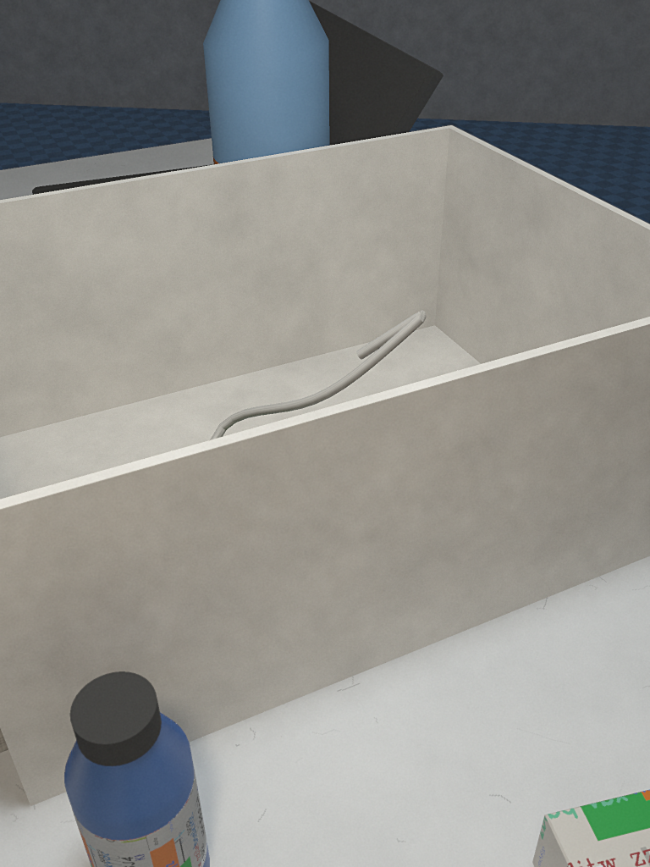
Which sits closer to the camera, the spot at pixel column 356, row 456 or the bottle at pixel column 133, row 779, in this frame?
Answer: the bottle at pixel column 133, row 779
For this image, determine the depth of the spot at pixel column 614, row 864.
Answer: ~0.329 m
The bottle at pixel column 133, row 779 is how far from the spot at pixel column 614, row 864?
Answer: ~0.186 m
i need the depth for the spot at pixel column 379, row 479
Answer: ~0.376 m
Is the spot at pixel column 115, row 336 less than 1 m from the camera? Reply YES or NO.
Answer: YES
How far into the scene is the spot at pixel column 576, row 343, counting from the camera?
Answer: ~0.386 m
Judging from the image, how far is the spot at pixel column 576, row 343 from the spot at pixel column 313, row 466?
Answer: ~0.134 m
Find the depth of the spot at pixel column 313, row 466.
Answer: ~0.355 m
